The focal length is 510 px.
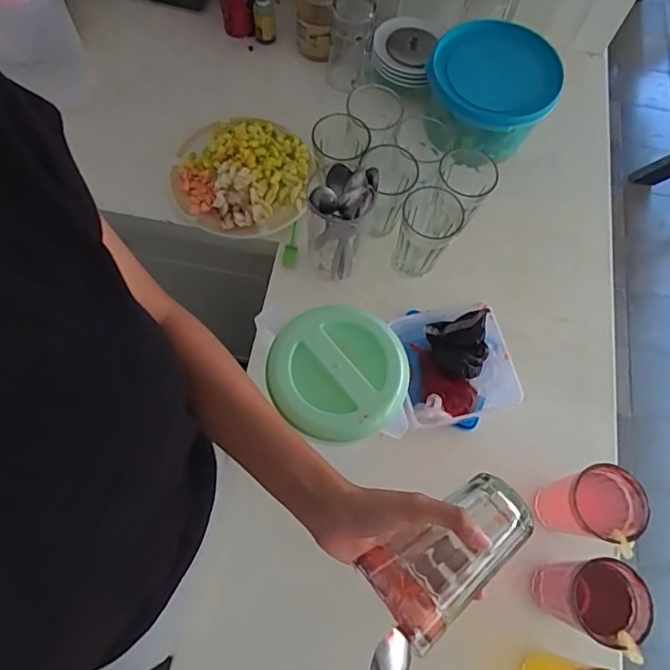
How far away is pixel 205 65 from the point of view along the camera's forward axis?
2.907ft

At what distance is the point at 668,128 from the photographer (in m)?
2.106

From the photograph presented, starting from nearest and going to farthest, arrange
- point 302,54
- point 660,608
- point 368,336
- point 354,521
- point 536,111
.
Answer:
point 354,521, point 368,336, point 536,111, point 302,54, point 660,608

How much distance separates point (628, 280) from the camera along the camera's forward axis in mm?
1752

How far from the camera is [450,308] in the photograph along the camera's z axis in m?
0.628

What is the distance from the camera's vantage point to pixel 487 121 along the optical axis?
717 millimetres

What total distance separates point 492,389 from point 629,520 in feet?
0.643

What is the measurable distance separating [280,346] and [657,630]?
1.488 meters

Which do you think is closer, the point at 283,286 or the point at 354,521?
the point at 354,521

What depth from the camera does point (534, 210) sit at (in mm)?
887

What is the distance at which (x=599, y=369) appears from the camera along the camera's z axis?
27.30 inches

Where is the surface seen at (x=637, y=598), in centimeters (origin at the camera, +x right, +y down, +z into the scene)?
(30.2, 26.3, 50.4)

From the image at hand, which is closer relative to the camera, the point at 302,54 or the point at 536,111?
the point at 536,111

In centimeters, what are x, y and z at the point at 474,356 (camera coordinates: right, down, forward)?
(17.7, 2.7, 64.3)

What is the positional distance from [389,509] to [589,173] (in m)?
0.702

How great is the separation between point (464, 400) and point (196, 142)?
547 millimetres

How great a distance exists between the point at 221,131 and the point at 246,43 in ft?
0.766

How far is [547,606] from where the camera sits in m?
0.568

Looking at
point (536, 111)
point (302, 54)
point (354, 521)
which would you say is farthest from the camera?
point (302, 54)

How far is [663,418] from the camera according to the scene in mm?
1601

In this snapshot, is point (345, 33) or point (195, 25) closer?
point (345, 33)

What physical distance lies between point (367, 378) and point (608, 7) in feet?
2.803

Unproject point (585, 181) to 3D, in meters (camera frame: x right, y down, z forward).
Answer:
(0.409, -0.251, 0.826)
